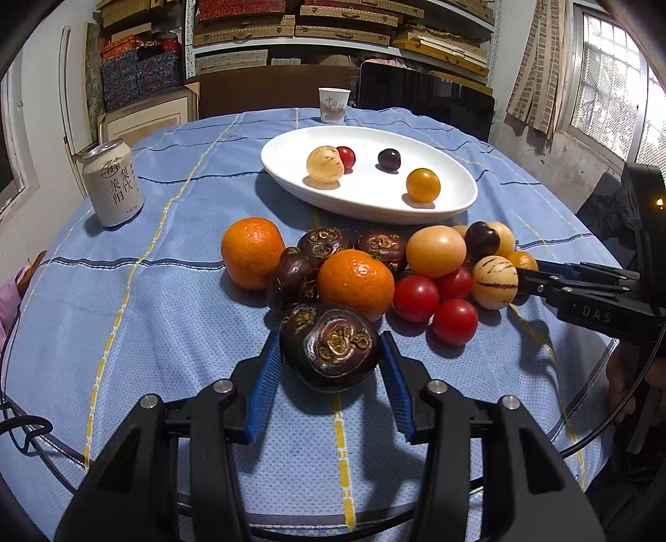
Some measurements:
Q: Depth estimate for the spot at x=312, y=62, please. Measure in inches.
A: Approx. 42.1 in
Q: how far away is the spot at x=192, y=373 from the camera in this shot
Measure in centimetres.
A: Approx. 11.9 cm
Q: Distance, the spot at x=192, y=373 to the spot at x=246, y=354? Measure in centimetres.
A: Approx. 3.3 cm
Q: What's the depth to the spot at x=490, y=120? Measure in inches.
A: Approx. 50.6 in
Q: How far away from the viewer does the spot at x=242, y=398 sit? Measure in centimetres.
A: Approx. 7.2 cm
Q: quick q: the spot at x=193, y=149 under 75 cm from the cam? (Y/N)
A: Y
